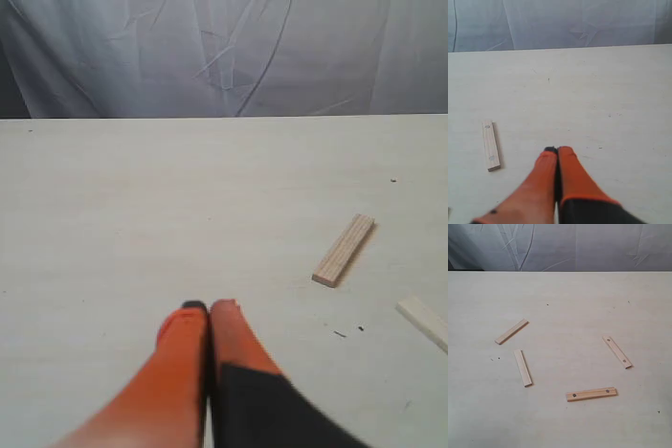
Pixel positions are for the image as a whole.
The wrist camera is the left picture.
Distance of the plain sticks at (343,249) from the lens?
Around 42.0 cm.
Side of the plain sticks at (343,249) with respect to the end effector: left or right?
I'm going with right.
